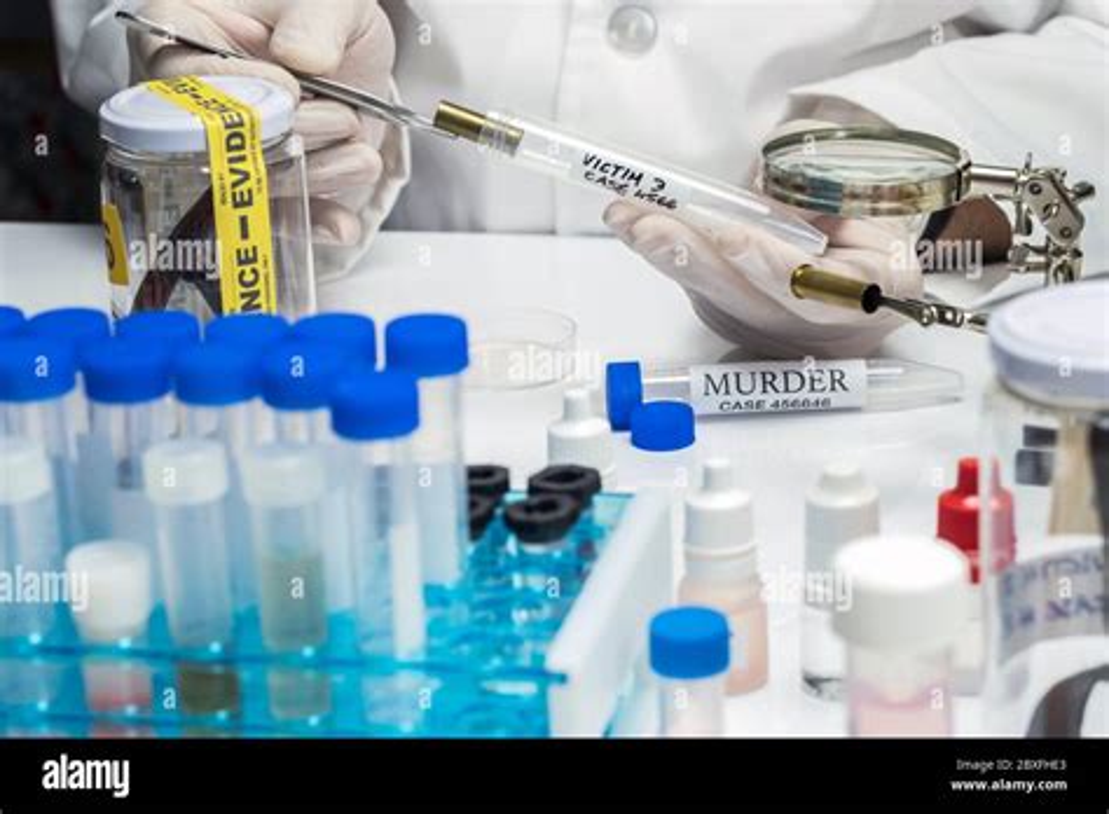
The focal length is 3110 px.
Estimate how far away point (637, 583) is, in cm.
90.0
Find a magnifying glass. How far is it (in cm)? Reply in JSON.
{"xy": [927, 188], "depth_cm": 99.7}
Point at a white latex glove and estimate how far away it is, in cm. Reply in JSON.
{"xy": [766, 270], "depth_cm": 108.5}
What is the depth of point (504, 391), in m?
1.126
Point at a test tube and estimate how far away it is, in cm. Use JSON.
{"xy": [623, 174], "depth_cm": 106.5}
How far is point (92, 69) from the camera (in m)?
1.345
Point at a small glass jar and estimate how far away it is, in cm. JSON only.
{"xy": [183, 207], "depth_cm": 102.7}
